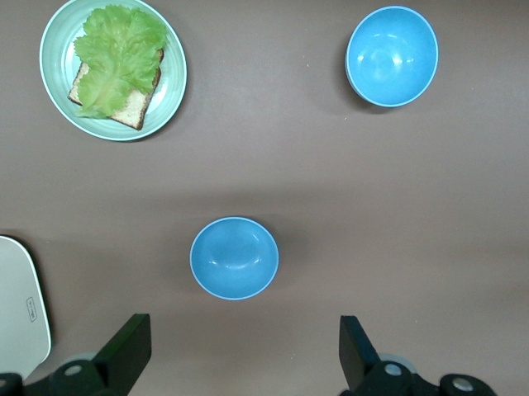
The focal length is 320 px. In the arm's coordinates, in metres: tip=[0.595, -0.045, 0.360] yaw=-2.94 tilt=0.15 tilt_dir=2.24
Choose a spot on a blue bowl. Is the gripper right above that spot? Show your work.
Blue bowl: pixel (234, 257)
Spot straight below the gripper: (245, 190)
Gap right in the image: about -0.022 m
Gap up in the image: about -0.112 m
Image right, in the arm's axes = (cos(yaw), sin(yaw)) = (cos(-2.94), sin(-2.94)) = (-0.980, -0.200)
Image up, in the arm's axes = (-sin(yaw), cos(yaw)) = (0.200, -0.980)
Move = gap right * image right + gap up * image up = -0.022 * (-0.980, -0.200) + (-0.112) * (0.200, -0.980) = (-0.001, 0.114) m
Goal = tip + move = (0.595, -0.045) + (-0.001, 0.114) = (0.594, 0.069) m
Distance to move = sqrt((-0.001)^2 + 0.114^2) = 0.114 m
Lined up (within 0.02 m)? 0.114 >= 0.02, so no
